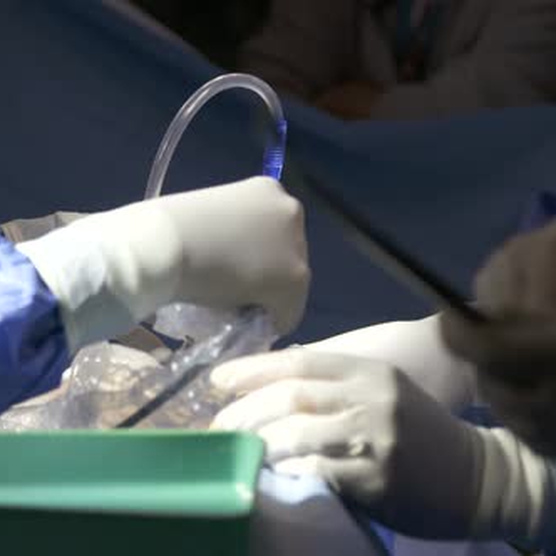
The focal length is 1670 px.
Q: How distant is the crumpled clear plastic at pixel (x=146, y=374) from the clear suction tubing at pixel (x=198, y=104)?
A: around 18 cm
